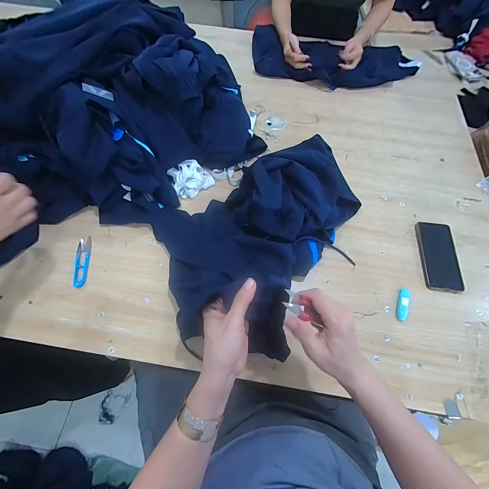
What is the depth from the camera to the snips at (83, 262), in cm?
52.7
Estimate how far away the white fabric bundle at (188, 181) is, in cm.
59.7
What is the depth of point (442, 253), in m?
0.54
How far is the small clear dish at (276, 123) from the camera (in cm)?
71.4
